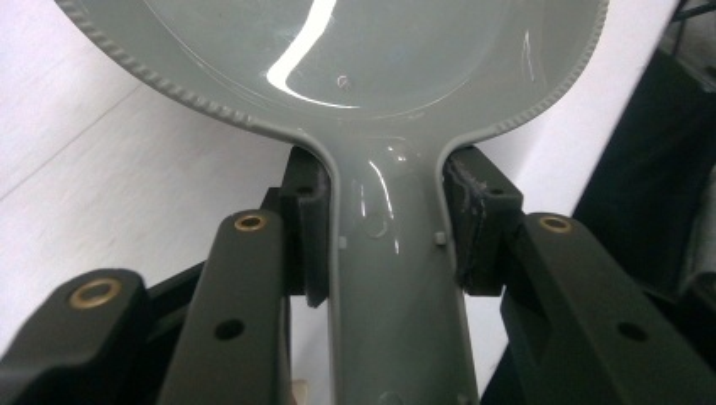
[request] delta depth the surface at (287, 151) vs the surface at (483, 270) in centimetres?
[reply] 7.8 cm
[request] Compare the surface at (379, 382) with the surface at (593, 110): which one is closer to the camera?
[reply] The surface at (379, 382)
[request] Depth reading at the surface at (487, 240) in centimetres?
[reply] 8.3 cm
